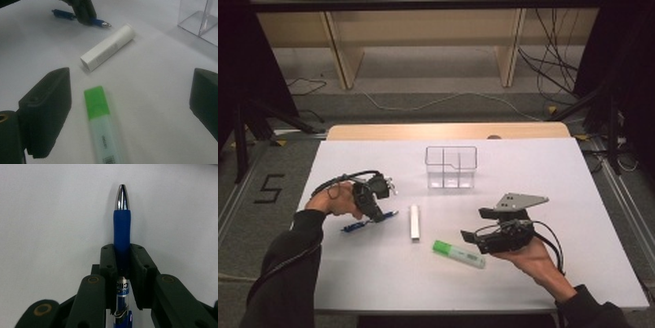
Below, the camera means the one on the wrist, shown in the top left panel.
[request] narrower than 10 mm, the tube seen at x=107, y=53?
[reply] no
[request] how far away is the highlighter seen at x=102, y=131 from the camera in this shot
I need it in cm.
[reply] ~17.7 cm
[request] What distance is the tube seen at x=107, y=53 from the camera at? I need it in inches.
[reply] ~9.9 in
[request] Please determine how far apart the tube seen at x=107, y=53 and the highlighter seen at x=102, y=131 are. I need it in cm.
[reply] ~11.1 cm
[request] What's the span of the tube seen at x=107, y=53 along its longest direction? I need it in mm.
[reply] ~91 mm
